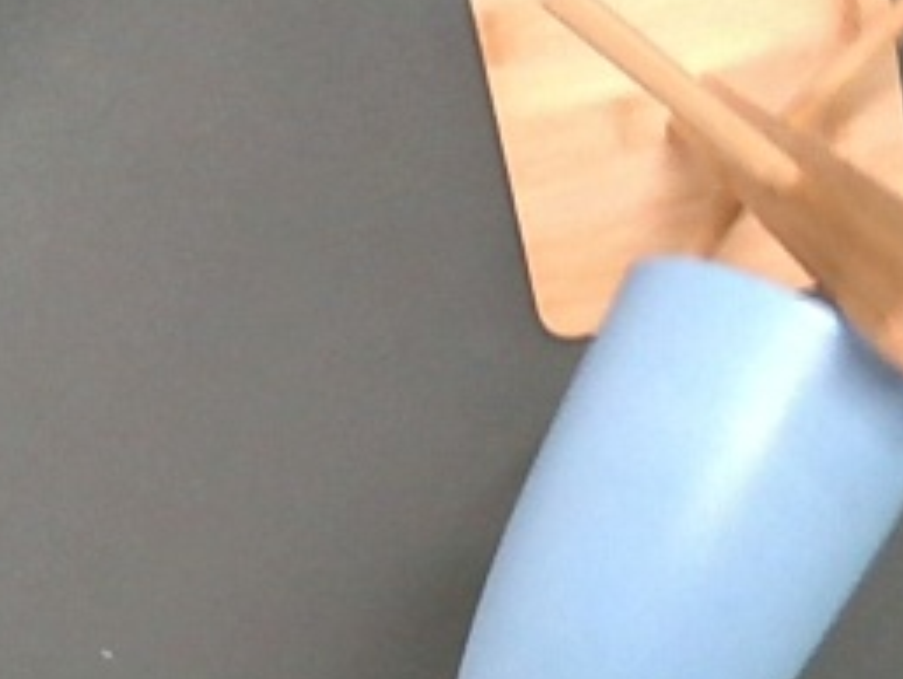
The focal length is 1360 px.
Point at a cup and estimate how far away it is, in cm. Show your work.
Pixel: (733, 453)
Edges: (539, 450), (830, 625)
Size in pixels = sqrt((830 - 539)**2 + (625 - 450)**2) = 340 px
Actual size ~ 7.1 cm
Distance = focal length * actual size / size in pixels = 1360 * 7.1 / 340 = 28.4 cm
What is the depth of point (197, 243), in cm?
60.9
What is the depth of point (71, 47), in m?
0.591
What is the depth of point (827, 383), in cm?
26.6
